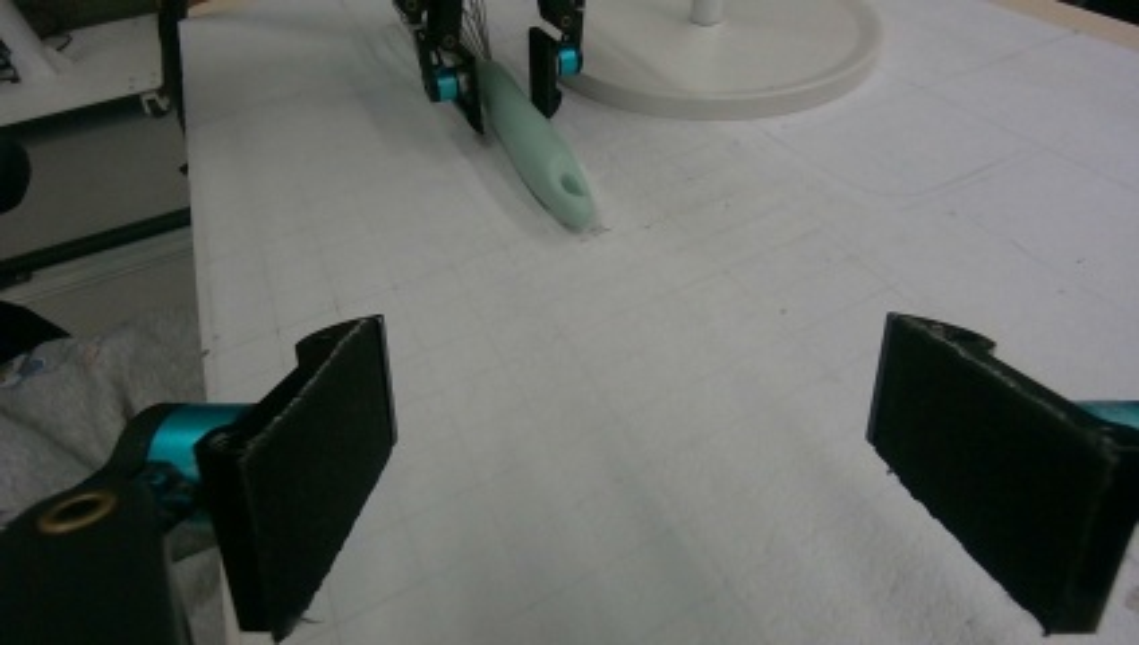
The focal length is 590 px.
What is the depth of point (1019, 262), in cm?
22.3
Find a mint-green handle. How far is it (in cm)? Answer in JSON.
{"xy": [538, 154], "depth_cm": 25.8}
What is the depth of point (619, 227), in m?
0.253
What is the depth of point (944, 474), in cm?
8.2
